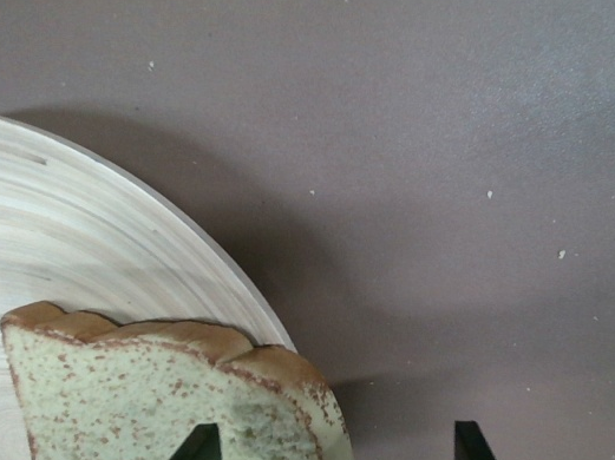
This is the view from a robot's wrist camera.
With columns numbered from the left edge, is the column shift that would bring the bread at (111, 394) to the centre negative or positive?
positive
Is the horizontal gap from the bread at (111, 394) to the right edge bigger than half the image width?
yes
